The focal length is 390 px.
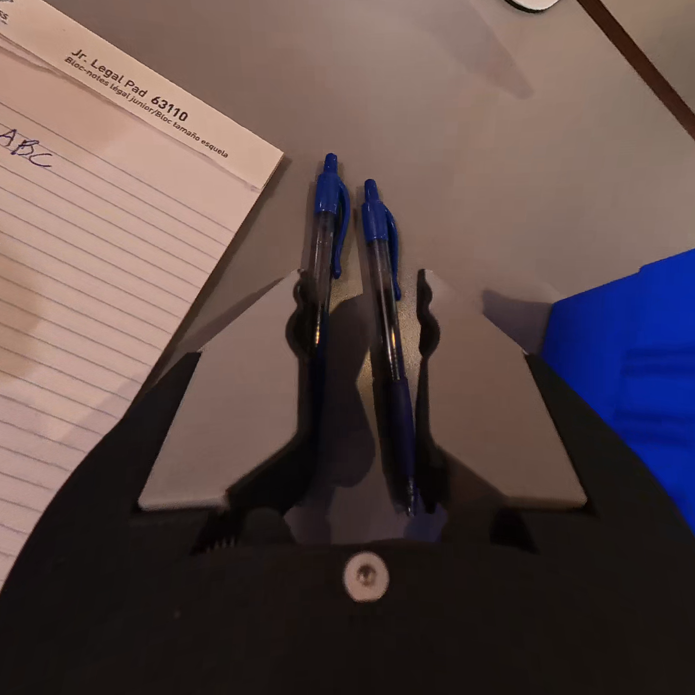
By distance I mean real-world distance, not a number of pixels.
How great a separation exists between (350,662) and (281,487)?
3.1cm

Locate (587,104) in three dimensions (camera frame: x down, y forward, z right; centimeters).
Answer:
(-15.4, 22.4, 15.1)

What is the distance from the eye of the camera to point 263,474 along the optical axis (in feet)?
0.228

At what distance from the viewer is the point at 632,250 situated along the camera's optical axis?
224mm

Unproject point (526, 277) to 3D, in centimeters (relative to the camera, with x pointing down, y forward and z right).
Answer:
(-3.8, 19.8, 9.5)

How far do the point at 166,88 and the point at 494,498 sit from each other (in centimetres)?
18.1

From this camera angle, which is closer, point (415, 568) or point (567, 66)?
point (415, 568)

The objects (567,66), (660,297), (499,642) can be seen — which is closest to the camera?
(499,642)

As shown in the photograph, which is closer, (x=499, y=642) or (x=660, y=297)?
(x=499, y=642)

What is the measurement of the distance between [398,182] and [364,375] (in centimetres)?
9.4

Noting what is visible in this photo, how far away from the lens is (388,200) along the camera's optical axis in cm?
17.6

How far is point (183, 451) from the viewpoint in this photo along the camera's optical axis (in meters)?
0.073

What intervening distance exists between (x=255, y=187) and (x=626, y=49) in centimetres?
28.3

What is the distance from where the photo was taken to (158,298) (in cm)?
14.4

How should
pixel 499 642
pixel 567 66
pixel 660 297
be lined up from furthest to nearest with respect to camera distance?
pixel 567 66 > pixel 660 297 > pixel 499 642

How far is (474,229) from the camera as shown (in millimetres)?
190

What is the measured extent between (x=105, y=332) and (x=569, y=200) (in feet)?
0.783

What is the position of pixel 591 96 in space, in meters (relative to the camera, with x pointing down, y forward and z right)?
(-0.160, 0.225, 0.156)

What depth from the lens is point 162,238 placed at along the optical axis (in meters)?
0.145

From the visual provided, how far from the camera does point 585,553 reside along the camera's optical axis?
0.058 meters

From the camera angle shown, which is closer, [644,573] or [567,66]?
[644,573]

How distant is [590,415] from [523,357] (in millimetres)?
19

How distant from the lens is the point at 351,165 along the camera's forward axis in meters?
0.172
